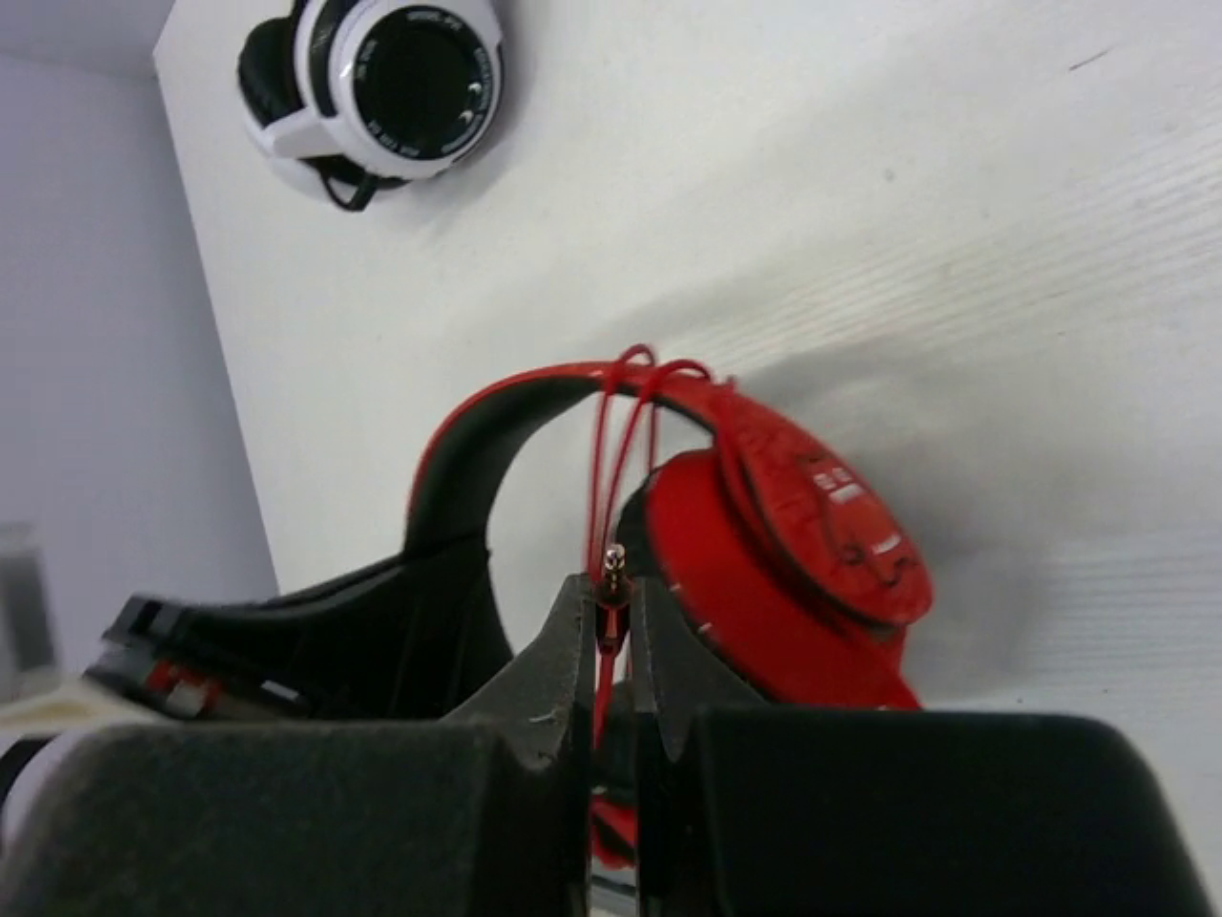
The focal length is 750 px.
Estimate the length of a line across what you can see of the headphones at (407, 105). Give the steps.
Real size: about 12.5 cm
Edge pixels: (245, 105), (497, 105)
Size in the image = 497 - 245 = 252 px
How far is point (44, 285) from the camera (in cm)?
64.8
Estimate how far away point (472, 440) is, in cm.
26.4
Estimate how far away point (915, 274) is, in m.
0.250
